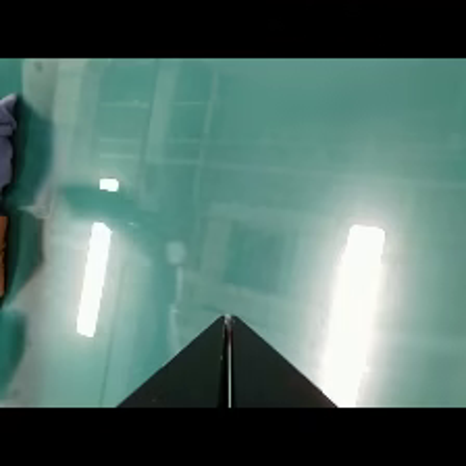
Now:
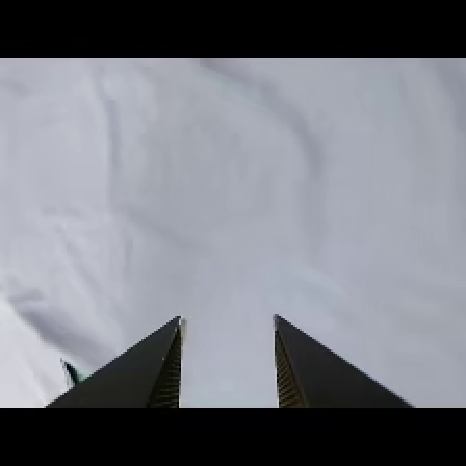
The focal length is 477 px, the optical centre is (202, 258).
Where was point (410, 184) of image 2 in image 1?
out of view
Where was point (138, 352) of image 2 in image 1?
on the gripper
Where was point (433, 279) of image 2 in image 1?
out of view
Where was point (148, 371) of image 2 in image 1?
on the gripper
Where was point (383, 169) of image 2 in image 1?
out of view
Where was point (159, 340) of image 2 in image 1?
on the gripper
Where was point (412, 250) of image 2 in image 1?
out of view
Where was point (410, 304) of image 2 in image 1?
out of view
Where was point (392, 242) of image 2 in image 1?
out of view
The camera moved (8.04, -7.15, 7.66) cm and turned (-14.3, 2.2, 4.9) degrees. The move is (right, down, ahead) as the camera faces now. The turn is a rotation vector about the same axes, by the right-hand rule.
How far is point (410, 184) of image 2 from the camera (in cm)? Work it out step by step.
Match in image 1: out of view, so can't triangulate
Estimated depth ≈ 26.6 cm
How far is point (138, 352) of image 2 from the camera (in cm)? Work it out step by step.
Match in image 1: it moves with the camera, so can't triangulate
Estimated depth ≈ 13.3 cm
